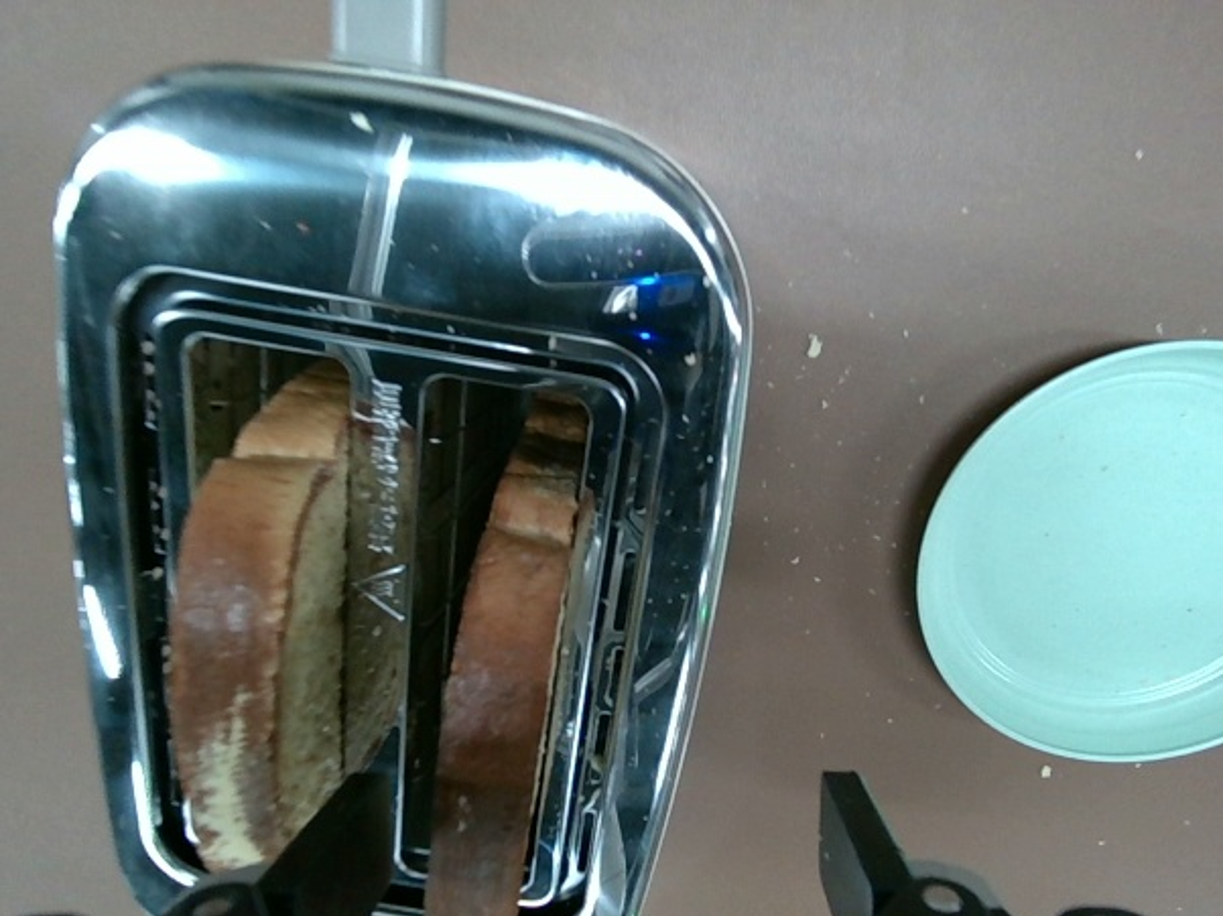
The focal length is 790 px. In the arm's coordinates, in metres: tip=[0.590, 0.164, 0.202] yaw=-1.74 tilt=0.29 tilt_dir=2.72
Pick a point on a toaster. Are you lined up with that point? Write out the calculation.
Toaster: pixel (472, 244)
Where the gripper would land: (622, 710)
Error right in the picture: about -0.027 m
Error up in the picture: about 0.108 m
Picture right, in the arm's axes = (cos(yaw), sin(yaw)) = (cos(-1.74), sin(-1.74)) = (-0.168, -0.986)
Picture up, in the arm's axes = (-sin(yaw), cos(yaw)) = (0.986, -0.168)
Move = error right * picture right + error up * picture up = -0.027 * (-0.168, -0.986) + 0.108 * (0.986, -0.168) = (0.111, 0.008) m
New position = tip + move = (0.590, 0.164) + (0.111, 0.008) = (0.701, 0.172) m
Length of the move = sqrt(0.111^2 + 0.008^2) = 0.111 m
Lined up (within 0.02 m)? 0.111 >= 0.02, so no
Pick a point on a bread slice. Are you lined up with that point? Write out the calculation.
Bread slice: pixel (512, 614)
Where the gripper would land: (622, 710)
Error right in the picture: about -0.016 m
Error up in the picture: about 0.042 m
Picture right, in the arm's axes = (cos(yaw), sin(yaw)) = (cos(-1.74), sin(-1.74)) = (-0.168, -0.986)
Picture up, in the arm's axes = (-sin(yaw), cos(yaw)) = (0.986, -0.168)
Move = error right * picture right + error up * picture up = -0.016 * (-0.168, -0.986) + 0.042 * (0.986, -0.168) = (0.044, 0.009) m
New position = tip + move = (0.590, 0.164) + (0.044, 0.009) = (0.634, 0.173) m
Length of the move = sqrt(0.044^2 + 0.009^2) = 0.045 m
Lined up (within 0.02 m)? 0.045 >= 0.02, so no
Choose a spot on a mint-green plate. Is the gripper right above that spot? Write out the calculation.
Mint-green plate: pixel (1108, 579)
Where the gripper would land: (622, 710)
Error right in the picture: about 0.202 m
Error up in the picture: about -0.051 m, after correcting for the viewing angle (in raw pixels, the point is above the landing spot)
Picture right, in the arm's axes = (cos(yaw), sin(yaw)) = (cos(-1.74), sin(-1.74)) = (-0.168, -0.986)
Picture up, in the arm's axes = (-sin(yaw), cos(yaw)) = (0.986, -0.168)
Move = error right * picture right + error up * picture up = 0.202 * (-0.168, -0.986) + (-0.051) * (0.986, -0.168) = (-0.084, -0.191) m
New position = tip + move = (0.590, 0.164) + (-0.084, -0.191) = (0.506, -0.027) m
Length of the move = sqrt((-0.084)^2 + (-0.191)^2) = 0.209 m
Lined up (within 0.02 m)? 0.209 >= 0.02, so no
